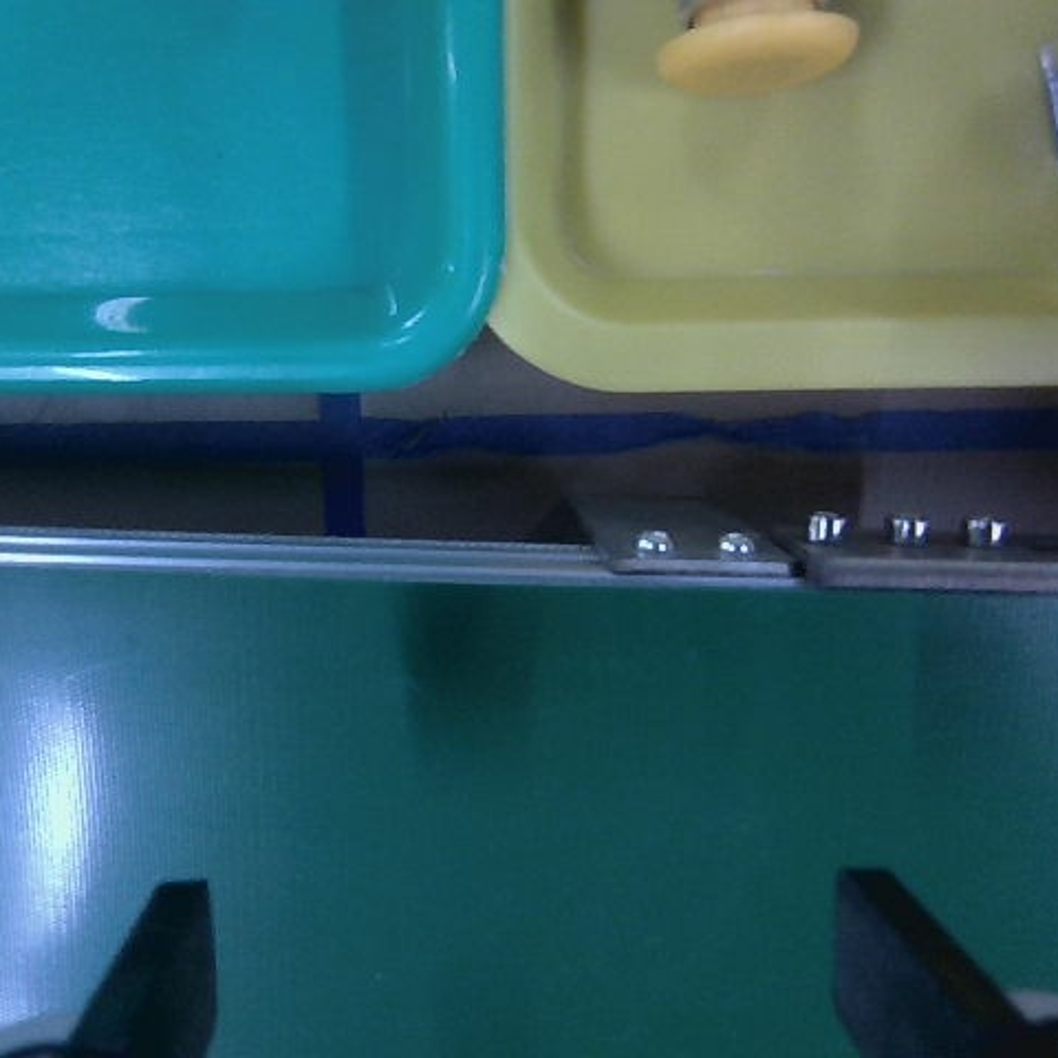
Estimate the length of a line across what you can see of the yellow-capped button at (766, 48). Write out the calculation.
Real span ≈ 3.7 cm
Opposite edges: (662, 48), (854, 48)
Apparent span = 854 - 662 = 192 px
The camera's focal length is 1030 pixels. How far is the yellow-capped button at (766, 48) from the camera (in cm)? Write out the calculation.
Distance = focal length × real span / apparent span = 1030 × 3.7 / 192 = 19.8 cm
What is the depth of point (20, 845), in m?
0.19
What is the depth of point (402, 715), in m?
0.18
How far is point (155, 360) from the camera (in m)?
0.21
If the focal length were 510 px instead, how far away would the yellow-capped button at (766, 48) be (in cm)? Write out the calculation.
Distance = focal length × real span / apparent span = 510 × 3.7 / 192 = 9.8 cm
